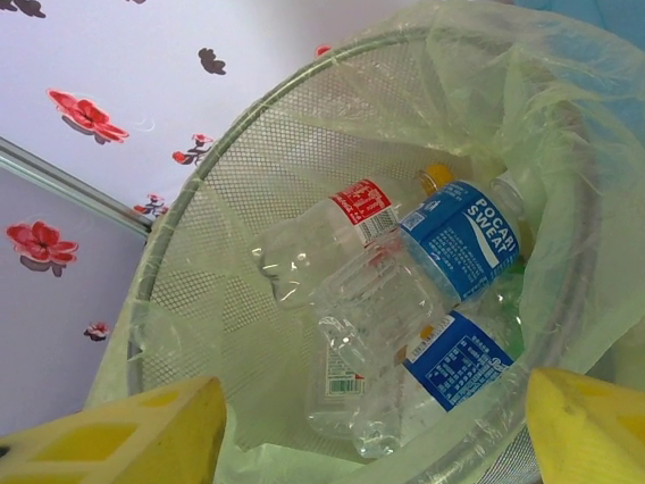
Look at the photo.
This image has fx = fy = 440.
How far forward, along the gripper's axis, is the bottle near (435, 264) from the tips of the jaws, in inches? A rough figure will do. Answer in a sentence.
The forward offset of the bottle near (435, 264) from the gripper's fingertips along the gripper's pointing direction is 6 inches.

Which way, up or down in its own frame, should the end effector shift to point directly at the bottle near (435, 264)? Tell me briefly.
The gripper should go down.

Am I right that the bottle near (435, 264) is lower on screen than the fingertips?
No.

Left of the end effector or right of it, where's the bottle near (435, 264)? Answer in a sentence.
To center on the bottle near (435, 264), the arm must translate right.

